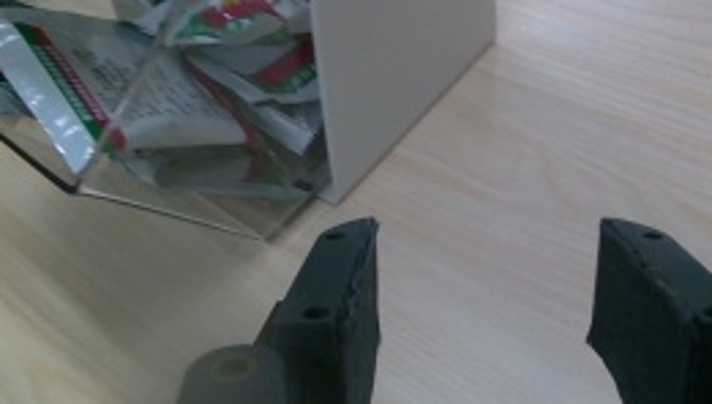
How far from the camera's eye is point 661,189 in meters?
0.216

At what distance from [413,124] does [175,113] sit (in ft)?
0.359

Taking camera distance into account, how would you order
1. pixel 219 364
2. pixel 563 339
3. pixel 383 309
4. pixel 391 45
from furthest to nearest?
pixel 391 45, pixel 383 309, pixel 563 339, pixel 219 364

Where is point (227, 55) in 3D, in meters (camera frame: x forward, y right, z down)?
(0.221, -0.044, -0.052)

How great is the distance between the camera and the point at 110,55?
0.211 m

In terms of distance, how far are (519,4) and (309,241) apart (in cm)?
17.6

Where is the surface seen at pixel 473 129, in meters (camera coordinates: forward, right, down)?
(0.261, 0.053, -0.032)

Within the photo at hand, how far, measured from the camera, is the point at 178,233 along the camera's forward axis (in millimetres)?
262

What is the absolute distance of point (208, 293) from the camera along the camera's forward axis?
238 mm

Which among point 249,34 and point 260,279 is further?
point 260,279

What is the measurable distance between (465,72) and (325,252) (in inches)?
8.42

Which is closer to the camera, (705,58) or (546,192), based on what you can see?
(546,192)

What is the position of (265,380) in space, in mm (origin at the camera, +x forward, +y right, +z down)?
(67, -10, 20)

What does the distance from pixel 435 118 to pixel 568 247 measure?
0.298 feet

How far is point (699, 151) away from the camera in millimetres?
223

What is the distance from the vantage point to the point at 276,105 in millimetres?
231

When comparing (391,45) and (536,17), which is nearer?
(391,45)

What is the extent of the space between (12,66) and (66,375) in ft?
0.362

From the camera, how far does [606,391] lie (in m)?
0.176

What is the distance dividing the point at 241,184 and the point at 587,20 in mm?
191

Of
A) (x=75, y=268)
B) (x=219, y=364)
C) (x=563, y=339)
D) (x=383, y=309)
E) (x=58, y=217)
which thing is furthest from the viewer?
(x=58, y=217)

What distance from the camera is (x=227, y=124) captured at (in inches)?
8.34

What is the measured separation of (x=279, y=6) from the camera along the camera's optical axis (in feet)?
0.717
